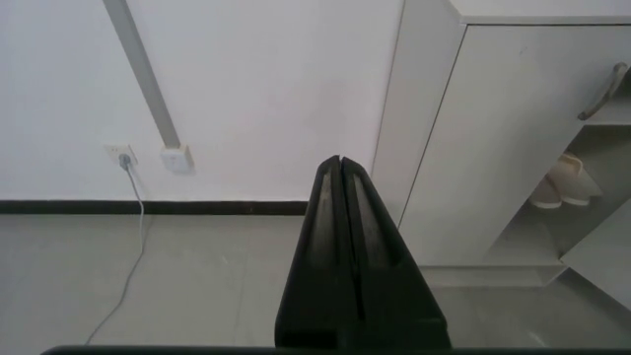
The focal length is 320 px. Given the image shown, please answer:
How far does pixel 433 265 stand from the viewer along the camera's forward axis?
0.85 m

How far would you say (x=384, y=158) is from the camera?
79.5 cm

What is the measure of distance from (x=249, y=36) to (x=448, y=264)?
2.417ft

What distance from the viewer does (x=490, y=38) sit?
1.299 ft

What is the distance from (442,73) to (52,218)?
4.217 ft

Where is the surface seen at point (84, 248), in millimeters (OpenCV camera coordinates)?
(-729, 217, 1040)

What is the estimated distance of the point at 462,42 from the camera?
398 millimetres

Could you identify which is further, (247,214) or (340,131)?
(247,214)

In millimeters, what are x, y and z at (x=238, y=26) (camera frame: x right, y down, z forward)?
(-153, -319, 673)

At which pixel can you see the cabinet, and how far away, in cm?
(493, 148), 53.8 cm

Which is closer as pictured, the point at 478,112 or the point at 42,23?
the point at 478,112

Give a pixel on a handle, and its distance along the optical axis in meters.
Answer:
(608,94), 0.451 meters

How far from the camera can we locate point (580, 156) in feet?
2.68

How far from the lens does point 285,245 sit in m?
1.05

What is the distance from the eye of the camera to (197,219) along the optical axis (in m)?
1.11

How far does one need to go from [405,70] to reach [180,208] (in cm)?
83.6

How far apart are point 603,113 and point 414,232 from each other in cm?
38.5

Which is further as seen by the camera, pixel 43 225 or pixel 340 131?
pixel 43 225

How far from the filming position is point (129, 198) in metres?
1.07
